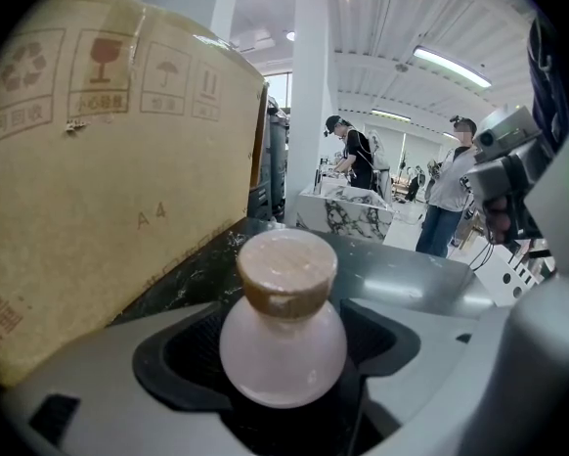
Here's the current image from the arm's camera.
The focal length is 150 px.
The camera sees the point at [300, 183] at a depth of 1239 millimeters.
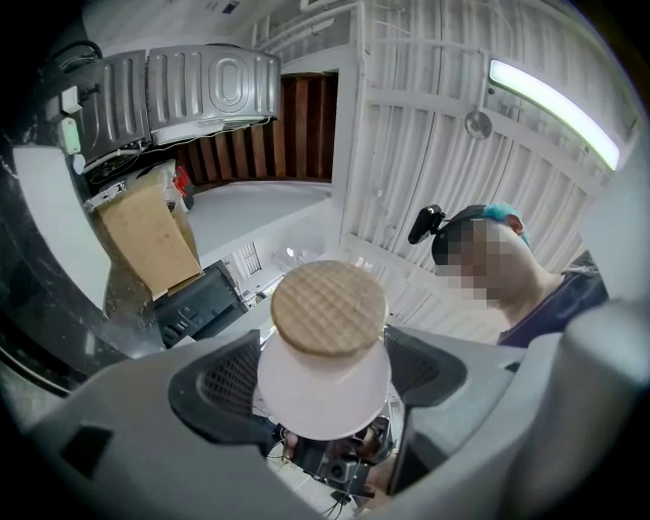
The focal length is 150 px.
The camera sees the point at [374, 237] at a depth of 1990 millimeters.
